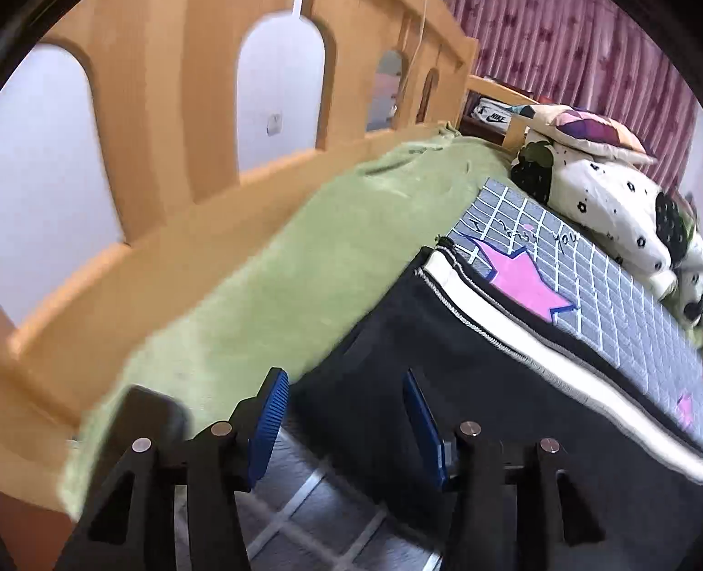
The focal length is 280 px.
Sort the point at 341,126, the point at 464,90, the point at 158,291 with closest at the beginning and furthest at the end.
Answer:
the point at 158,291
the point at 341,126
the point at 464,90

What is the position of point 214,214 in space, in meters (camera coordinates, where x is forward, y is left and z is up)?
(0.209, 0.112, 0.060)

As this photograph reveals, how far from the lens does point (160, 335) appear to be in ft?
0.560

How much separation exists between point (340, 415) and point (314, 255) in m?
0.143

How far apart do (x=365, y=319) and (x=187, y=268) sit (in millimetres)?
147

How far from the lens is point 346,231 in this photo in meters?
0.287

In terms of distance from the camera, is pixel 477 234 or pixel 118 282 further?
pixel 477 234

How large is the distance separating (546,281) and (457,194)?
20.4 centimetres

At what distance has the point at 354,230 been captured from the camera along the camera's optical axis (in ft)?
0.959

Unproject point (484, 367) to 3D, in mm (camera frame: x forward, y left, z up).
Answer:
(186, -100, -59)

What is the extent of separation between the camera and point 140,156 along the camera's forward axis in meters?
0.127

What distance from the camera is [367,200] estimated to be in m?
0.349

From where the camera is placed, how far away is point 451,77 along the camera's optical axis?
0.651 meters

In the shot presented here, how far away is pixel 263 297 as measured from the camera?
194mm

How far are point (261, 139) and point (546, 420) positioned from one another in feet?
1.123

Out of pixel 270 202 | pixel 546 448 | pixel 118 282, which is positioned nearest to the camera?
pixel 546 448

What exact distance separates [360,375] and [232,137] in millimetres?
200

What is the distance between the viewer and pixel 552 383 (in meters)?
0.182

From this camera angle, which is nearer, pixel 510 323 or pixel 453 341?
pixel 453 341

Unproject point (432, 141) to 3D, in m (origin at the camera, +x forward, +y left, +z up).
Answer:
(0.669, -0.220, 0.391)

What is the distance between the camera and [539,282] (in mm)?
303

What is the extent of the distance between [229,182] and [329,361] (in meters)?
0.167
